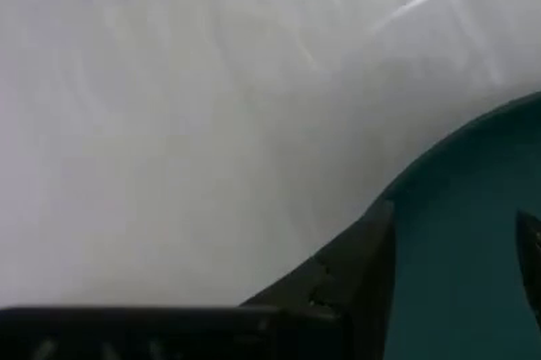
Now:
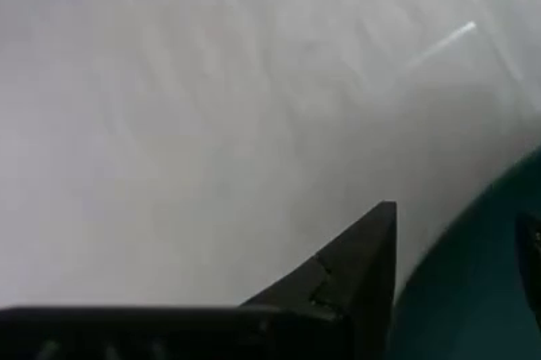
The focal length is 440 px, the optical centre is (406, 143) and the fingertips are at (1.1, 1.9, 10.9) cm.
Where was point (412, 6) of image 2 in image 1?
out of view
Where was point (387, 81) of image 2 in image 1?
[345, 49]
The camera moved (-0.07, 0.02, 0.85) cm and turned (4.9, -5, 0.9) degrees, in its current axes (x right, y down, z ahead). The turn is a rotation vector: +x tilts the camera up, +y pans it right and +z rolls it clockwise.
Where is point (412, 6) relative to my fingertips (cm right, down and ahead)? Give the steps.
Match in image 1: out of view, so can't triangulate
Estimated depth ≈ 12.6 cm
Right of the camera = (x − centre x) × depth / focal length = (412 − 406) × 12.6 / 440 = 0.2 cm
Down from the camera = (y − centre y) × depth / focal length = (6 − 143) × 12.6 / 440 = -3.9 cm
Offset = (right, down, depth) − fingertips = (0.2, -3.9, 12.6) − (1.1, 1.9, 10.9) = (-0.9, -5.8, 1.7) cm
Between the fingers? no
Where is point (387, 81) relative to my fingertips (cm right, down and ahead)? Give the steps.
Match in image 1: (345, 49)
Lens distortion: small
Without the rotation = (345, 49) rotated by (-4.9, 5, -0.9) degrees = (383, 89)
Parallax in y = 89 − 81 = 8 px, too small to triangulate
Estimated depth ≈ 12.8 cm
Right of the camera = (x − centre x) × depth / focal length = (387 − 406) × 12.8 / 440 = -0.6 cm
Down from the camera = (y − centre y) × depth / focal length = (81 − 143) × 12.8 / 440 = -1.8 cm
Offset = (right, down, depth) − fingertips = (-0.6, -1.8, 12.8) − (1.1, 1.9, 10.9) = (-1.7, -3.7, 1.9) cm
Between the fingers? no
